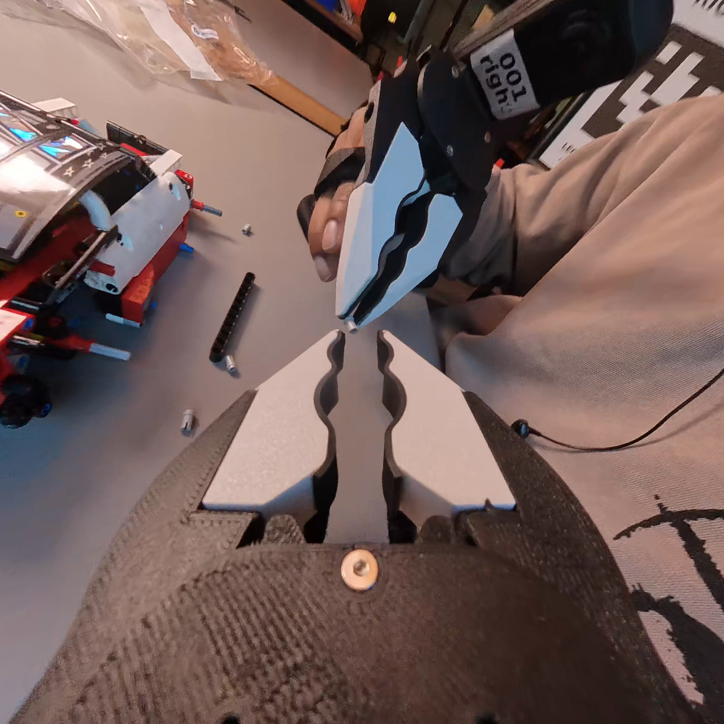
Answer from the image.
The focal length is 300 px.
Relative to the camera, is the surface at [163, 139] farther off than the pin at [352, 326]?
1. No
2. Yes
2
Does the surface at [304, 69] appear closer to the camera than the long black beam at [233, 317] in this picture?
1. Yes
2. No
2
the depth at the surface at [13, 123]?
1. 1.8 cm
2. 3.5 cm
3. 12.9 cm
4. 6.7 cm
3
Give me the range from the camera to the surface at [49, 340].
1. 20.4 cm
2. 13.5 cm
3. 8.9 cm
2
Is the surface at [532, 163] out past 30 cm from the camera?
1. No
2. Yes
2
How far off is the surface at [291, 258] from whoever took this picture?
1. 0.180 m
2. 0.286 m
2
